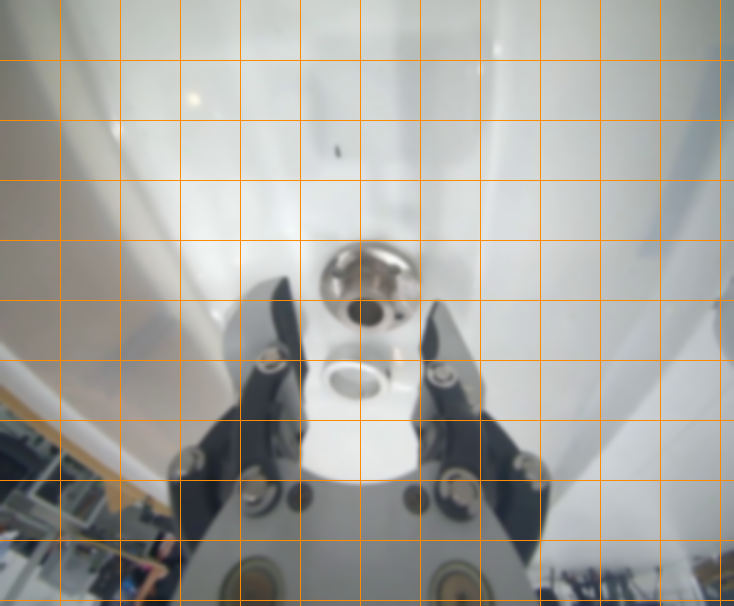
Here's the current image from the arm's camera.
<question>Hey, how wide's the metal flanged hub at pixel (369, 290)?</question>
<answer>around 5.5 cm</answer>
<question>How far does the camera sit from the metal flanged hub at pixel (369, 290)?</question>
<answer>around 13.3 cm</answer>
